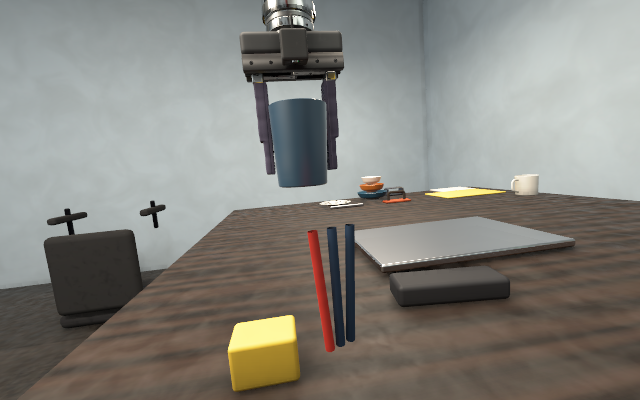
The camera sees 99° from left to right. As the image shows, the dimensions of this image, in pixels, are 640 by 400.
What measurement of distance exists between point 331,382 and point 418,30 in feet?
12.293

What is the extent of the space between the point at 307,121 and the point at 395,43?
3384 mm

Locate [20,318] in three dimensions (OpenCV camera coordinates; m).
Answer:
(-2.323, 0.919, 2.120)

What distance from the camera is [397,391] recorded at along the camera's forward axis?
0.867 ft

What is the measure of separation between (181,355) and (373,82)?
10.777ft

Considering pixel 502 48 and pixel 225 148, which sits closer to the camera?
pixel 502 48

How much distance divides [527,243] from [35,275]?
4.138 metres

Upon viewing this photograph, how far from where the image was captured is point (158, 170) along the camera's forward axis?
2.903 m

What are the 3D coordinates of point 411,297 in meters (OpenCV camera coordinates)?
(0.136, 0.145, 0.406)

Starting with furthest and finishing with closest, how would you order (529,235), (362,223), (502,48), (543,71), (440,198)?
1. (502,48)
2. (543,71)
3. (440,198)
4. (362,223)
5. (529,235)

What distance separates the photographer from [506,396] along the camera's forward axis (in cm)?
24.9

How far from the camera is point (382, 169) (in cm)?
326.1

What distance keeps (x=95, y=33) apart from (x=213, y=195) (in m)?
1.922

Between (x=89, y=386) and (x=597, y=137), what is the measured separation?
2284 mm

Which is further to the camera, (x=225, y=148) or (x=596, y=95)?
(x=225, y=148)

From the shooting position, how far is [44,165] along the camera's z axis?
2.745 m

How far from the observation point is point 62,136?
2.740 meters

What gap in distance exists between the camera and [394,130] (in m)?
3.231

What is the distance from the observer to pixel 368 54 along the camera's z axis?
10.147ft

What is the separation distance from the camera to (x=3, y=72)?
2612 mm

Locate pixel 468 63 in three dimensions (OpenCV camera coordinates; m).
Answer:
(1.355, -1.246, 2.494)

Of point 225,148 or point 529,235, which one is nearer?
point 529,235

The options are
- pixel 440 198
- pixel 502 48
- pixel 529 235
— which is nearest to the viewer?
pixel 529 235
